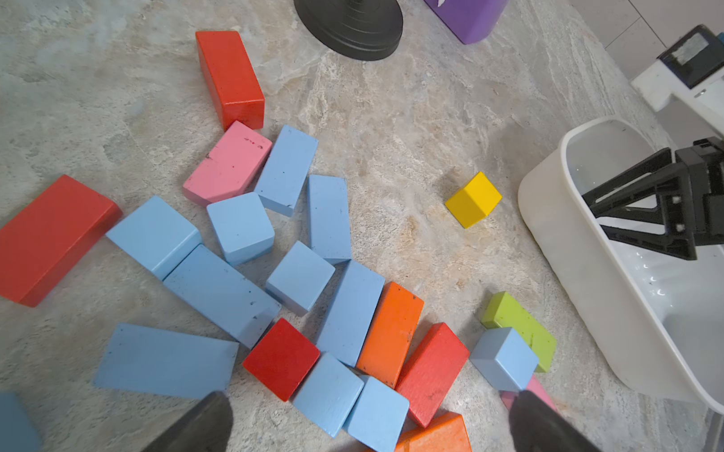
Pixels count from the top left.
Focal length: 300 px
<question>In this image, which is closer: the point at (480, 447) or the point at (114, 318)?</question>
<answer>The point at (114, 318)</answer>
<question>camera distance: the point at (55, 240) less than the point at (121, 178)? (yes/no)</question>
<answer>Yes</answer>
<question>Work out how far the point at (628, 428) is from the camera's viewpoint.</question>
<answer>About 25.0 cm</answer>
